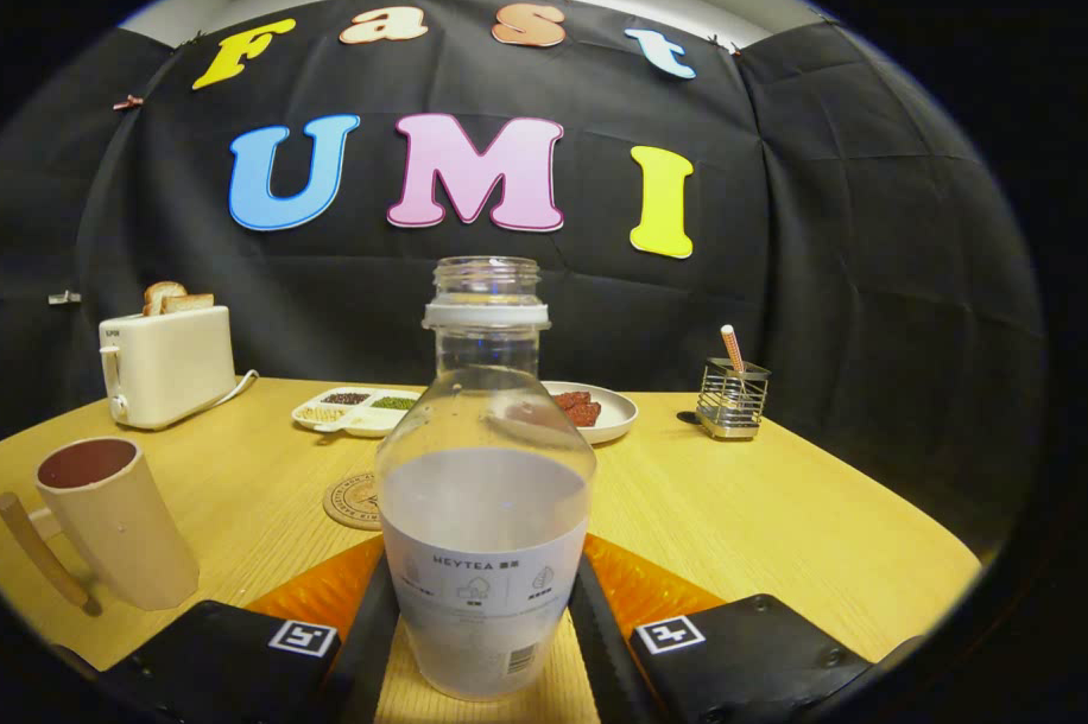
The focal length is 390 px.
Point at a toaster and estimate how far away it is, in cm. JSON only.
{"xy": [168, 364], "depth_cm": 37.1}
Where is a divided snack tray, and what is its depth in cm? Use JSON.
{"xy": [354, 411], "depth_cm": 41.7}
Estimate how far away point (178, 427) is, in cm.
37.9
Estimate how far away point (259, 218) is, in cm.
62.3
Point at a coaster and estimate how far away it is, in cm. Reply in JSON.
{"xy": [352, 500], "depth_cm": 25.3}
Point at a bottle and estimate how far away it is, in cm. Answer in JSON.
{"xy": [485, 490], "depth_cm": 8.9}
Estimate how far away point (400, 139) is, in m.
0.610
